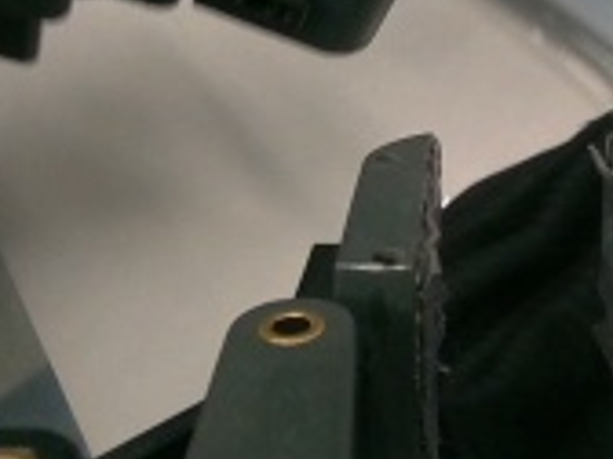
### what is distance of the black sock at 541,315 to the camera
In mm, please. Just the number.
164

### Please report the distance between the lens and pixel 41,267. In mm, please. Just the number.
234

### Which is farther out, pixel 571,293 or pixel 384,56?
pixel 384,56

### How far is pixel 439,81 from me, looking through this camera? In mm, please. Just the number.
221

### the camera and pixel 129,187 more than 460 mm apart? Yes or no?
No.

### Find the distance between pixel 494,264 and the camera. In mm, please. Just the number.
172

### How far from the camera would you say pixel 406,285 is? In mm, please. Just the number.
75

